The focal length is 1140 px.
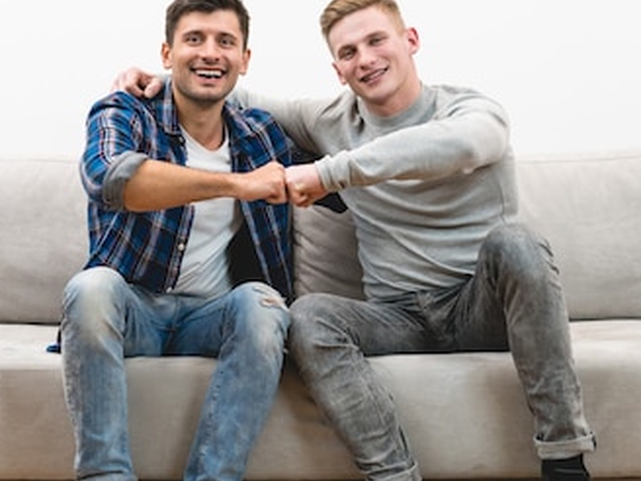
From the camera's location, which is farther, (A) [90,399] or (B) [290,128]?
(B) [290,128]

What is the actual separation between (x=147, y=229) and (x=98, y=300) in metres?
0.27

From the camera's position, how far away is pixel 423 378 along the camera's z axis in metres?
2.11

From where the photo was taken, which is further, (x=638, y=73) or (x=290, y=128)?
(x=638, y=73)

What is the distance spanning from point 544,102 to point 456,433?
1.52m

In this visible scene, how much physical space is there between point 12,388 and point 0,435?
0.09 metres

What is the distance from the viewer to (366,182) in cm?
213

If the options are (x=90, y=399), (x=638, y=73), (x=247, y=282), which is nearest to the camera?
(x=90, y=399)

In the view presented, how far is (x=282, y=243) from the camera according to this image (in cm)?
237

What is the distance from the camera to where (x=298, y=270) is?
8.61 ft

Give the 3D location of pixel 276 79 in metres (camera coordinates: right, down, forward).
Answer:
(-0.13, -0.48, 3.36)

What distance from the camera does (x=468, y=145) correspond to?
2.13m

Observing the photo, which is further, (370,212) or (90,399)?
(370,212)

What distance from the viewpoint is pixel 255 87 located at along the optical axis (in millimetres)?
3358

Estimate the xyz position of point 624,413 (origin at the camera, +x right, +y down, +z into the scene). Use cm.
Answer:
(55, 32, 210)

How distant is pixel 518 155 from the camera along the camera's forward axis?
2853mm

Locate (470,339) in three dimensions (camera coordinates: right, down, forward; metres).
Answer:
(0.28, 0.19, 2.17)

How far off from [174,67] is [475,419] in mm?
909

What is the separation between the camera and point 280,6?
11.0 feet

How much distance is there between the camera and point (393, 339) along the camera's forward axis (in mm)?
2183

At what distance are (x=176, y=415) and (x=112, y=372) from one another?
182mm

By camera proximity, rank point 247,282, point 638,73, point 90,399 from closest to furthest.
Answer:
1. point 90,399
2. point 247,282
3. point 638,73

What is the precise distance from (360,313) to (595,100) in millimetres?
1497
